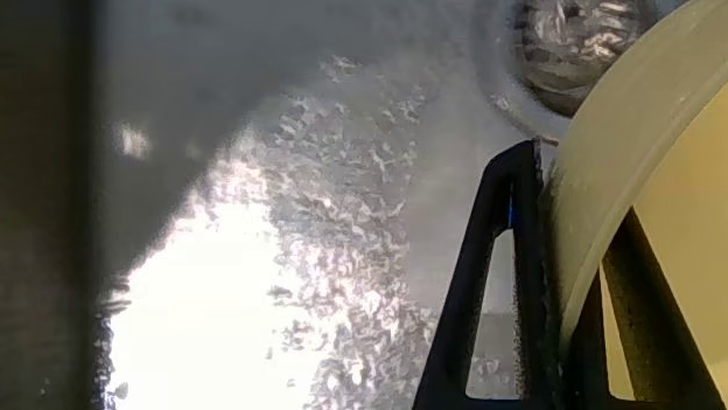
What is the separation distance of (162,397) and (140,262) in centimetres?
6.6

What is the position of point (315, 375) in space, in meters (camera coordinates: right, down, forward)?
(-0.023, 0.084, 0.381)

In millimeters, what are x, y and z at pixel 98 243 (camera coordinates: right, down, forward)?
(-116, 17, 354)

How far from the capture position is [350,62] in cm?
35.5

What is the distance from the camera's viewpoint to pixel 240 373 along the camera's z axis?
0.375 m

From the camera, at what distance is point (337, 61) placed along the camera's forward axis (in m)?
0.354

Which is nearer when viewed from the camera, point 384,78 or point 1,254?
point 1,254

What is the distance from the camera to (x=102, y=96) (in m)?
0.343

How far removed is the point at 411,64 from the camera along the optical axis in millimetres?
358

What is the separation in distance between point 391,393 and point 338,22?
0.185 metres

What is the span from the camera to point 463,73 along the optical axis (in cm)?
36.2

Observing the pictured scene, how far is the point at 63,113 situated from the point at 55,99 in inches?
0.41

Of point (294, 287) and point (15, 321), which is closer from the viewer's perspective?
point (15, 321)

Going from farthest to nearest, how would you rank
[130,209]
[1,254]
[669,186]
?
[130,209] → [1,254] → [669,186]

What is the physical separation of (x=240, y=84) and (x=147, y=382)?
0.145 metres

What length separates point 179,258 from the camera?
0.360 meters

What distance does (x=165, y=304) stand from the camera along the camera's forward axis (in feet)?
1.192

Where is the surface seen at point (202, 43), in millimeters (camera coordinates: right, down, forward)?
(-70, -71, 346)

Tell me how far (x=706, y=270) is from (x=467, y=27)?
22.9cm

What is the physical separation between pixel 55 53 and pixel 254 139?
0.087 meters

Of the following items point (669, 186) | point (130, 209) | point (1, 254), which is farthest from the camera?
point (130, 209)

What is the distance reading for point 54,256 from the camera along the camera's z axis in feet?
1.053
